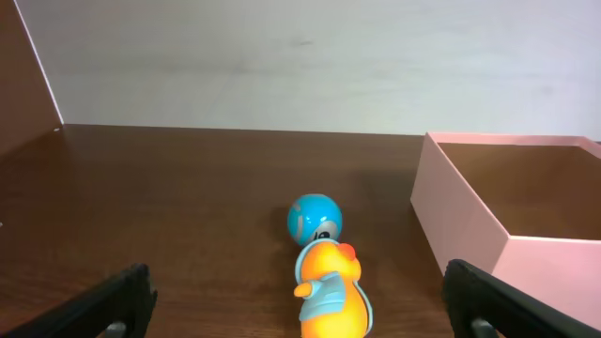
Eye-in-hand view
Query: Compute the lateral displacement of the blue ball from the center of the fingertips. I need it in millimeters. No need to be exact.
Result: Right 13 millimetres.
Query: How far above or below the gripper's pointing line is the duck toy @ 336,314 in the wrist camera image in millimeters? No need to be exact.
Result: Down 120 millimetres.
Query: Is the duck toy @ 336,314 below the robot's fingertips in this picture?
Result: Yes.
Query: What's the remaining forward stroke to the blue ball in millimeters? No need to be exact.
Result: Around 191 millimetres.
